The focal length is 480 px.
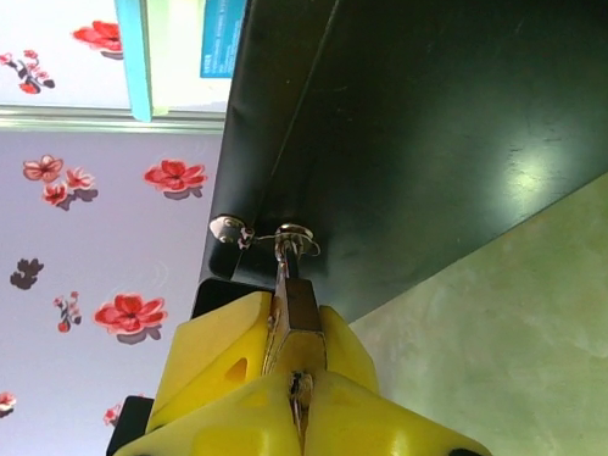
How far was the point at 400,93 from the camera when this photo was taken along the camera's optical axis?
0.11m

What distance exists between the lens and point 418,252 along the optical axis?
0.18m

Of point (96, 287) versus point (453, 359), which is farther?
point (96, 287)

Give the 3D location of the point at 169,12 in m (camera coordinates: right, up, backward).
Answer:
(-0.104, 0.167, -0.360)

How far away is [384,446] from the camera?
2.87 inches

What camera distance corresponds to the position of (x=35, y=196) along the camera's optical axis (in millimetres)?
848

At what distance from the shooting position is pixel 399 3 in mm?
93

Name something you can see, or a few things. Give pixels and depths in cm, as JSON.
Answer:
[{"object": "thin key", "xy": [296, 387], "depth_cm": 8.6}]

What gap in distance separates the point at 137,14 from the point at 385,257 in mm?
277

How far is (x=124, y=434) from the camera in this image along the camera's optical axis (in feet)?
0.52

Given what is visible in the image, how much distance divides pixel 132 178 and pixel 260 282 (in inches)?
30.60

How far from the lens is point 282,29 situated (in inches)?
3.97

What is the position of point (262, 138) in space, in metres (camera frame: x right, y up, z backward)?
(-0.011, 0.024, -0.129)

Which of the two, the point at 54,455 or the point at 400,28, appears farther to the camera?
the point at 54,455

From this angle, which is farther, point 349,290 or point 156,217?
point 156,217

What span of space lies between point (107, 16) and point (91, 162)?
11.75 inches

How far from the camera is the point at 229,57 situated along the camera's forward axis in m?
0.43

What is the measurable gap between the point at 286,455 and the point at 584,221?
154mm
